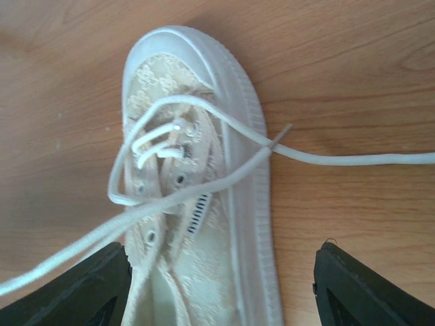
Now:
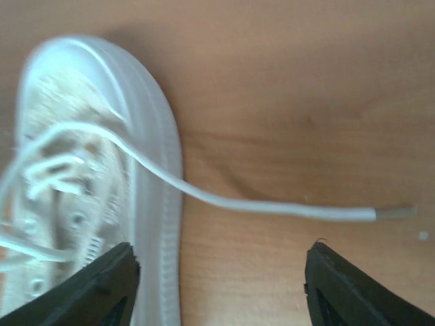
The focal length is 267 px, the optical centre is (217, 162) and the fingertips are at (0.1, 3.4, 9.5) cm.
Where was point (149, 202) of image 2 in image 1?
[242, 161]
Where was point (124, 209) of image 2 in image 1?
[220, 167]
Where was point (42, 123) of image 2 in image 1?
[142, 106]
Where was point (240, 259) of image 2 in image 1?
[335, 217]
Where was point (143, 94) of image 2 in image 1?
[227, 68]
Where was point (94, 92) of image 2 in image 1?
[185, 70]
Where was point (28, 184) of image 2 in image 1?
[136, 157]
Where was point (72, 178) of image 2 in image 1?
[172, 145]
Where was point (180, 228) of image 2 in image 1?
[270, 190]
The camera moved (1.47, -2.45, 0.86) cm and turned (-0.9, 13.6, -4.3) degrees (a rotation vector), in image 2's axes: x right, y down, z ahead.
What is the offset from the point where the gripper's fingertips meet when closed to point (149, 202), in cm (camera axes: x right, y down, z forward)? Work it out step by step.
In image 1: (242, 161)
Lens distortion: small
Corrected for the turn = (242, 161) rotated by (0.9, -13.6, 4.3) degrees = (179, 156)
Shift in y = 156 − 202 = -46 px
Pixels from centre = 156 − 162 = -6 px
Depth = (focal length × move down − pixels from centre × move ahead) ÷ shift = (267 × (-2.45) − (-6) × 0.86) ÷ (-46) = (-654.15 − (-5.16)) ÷ (-46) = -648.99 ÷ (-46) = 14.1 cm
Right of the camera = (x − centre x) × depth ÷ focal length = (149 − 217) × 14.1 ÷ 267 = -3.6 cm
Down from the camera = (y − centre y) × depth ÷ focal length = (202 − 162) × 14.1 ÷ 267 = 2.1 cm
From the fingertips = (right, down, depth) − fingertips = (-3.6, 2.1, 14.1) − (0.1, 3.4, 9.5) = (-3.7, -1.3, 4.6) cm
Would closing now pinch that exact spot? no
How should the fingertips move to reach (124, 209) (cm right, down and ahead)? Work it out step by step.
In image 1: (220, 167)
Lens distortion: small
Corrected for the turn = (220, 167) rotated by (0.9, -13.6, 4.3) degrees = (155, 161)
Shift in y = 161 − 209 = -48 px
Pixels from centre = 161 − 162 = -1 px
Depth = (focal length × move down − pixels from centre × move ahead) ÷ shift = (267 × (-2.45) − (-1) × 0.86) ÷ (-48) = (-654.15 − (-0.86)) ÷ (-48) = -653.29 ÷ (-48) = 13.6 cm
Right of the camera = (x − centre x) × depth ÷ focal length = (124 − 217) × 13.6 ÷ 267 = -4.7 cm
Down from the camera = (y − centre y) × depth ÷ focal length = (209 − 162) × 13.6 ÷ 267 = 2.4 cm
From the fingertips = (right, down, depth) − fingertips = (-4.7, 2.4, 13.6) − (0.1, 3.4, 9.5) = (-4.8, -1.0, 4.1) cm
Would closing now pinch that exact spot? no
